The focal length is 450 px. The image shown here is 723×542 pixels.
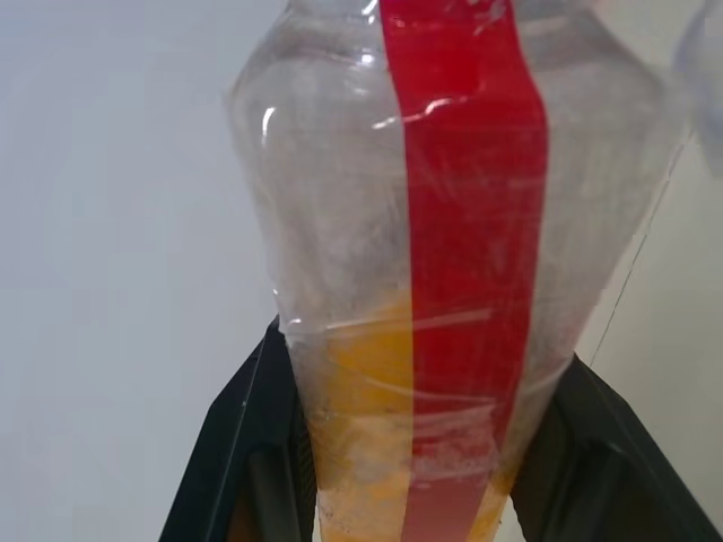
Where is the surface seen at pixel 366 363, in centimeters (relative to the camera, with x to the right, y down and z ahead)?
(0.1, 1.3, 6.2)

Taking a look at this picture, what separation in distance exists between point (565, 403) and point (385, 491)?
30mm

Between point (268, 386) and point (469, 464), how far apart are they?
0.03 m

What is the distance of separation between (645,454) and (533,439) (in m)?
0.01

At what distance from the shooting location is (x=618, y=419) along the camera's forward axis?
0.211ft

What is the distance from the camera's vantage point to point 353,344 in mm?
62

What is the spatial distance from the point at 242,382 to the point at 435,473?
0.03 metres

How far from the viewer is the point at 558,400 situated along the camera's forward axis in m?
0.06

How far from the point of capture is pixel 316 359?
64mm

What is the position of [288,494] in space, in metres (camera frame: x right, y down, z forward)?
(-0.010, 0.031, 0.062)

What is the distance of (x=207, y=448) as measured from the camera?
60mm

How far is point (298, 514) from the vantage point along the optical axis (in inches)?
2.54

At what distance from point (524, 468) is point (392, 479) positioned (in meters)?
0.02

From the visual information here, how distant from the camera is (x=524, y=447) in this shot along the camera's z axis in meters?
0.07

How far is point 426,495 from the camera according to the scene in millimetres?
69

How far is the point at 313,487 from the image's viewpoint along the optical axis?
0.07m

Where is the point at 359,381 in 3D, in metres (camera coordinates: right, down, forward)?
(0.000, 0.015, 0.063)

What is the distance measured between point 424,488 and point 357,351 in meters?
0.03
